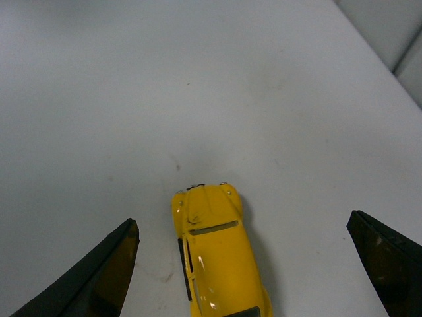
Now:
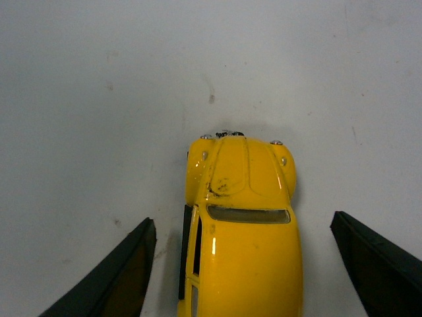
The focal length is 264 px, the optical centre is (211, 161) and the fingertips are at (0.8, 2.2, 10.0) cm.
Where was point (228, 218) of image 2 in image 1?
[202, 233]
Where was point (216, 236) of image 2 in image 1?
[196, 243]
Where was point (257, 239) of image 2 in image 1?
[220, 238]
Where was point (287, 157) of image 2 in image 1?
[231, 190]
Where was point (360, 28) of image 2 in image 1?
[262, 96]
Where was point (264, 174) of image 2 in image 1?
[218, 204]
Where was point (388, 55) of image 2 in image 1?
[284, 107]
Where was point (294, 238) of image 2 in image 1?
[242, 233]
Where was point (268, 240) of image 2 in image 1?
[226, 237]
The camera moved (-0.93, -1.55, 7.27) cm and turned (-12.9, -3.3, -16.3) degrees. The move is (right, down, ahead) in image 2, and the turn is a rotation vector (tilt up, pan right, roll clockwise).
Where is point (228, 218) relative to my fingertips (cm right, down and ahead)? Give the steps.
In image 1: (202, 233)
Lens distortion: small
Corrected for the turn = (202, 233) rotated by (12.9, 3.3, 16.3) degrees = (206, 169)
Parallax in y = 169 - 218 = -49 px
Pixels from centre = 169 - 161 = 8 px
Depth = (focal length * move down - pixels from centre * move ahead) / parallax = (264 * (-1.55) - 8 * 7.27) / (-49) = (-409.2 - 58.16) / (-49) = -467.36 / (-49) = 9.5 cm
Right of the camera = (x - centre x) * depth / focal length = (228 - 211) * 9.5 / 264 = 0.6 cm
Down from the camera = (y - centre y) * depth / focal length = (218 - 161) * 9.5 / 264 = 2.1 cm
Offset = (right, down, depth) - fingertips = (0.6, 2.1, 9.5) - (0.8, 2.2, 10.0) = (-0.2, -0.1, -0.5) cm
Between the fingers? yes
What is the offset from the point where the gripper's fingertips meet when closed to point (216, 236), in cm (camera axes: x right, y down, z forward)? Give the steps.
In image 1: (196, 243)
Lens distortion: small
Corrected for the turn = (196, 243) rotated by (12.9, 3.3, 16.3) degrees = (198, 177)
Parallax in y = 177 - 236 = -59 px
Pixels from centre = 177 - 161 = 16 px
Depth = (focal length * move down - pixels from centre * move ahead) / parallax = (264 * (-1.55) - 16 * 7.27) / (-59) = (-409.2 - 116.32) / (-59) = -525.52 / (-59) = 8.9 cm
Right of the camera = (x - centre x) * depth / focal length = (216 - 211) * 8.9 / 264 = 0.2 cm
Down from the camera = (y - centre y) * depth / focal length = (236 - 161) * 8.9 / 264 = 2.5 cm
Offset = (right, down, depth) - fingertips = (0.2, 2.5, 8.9) - (0.8, 2.2, 10.0) = (-0.6, 0.3, -1.1) cm
Between the fingers? yes
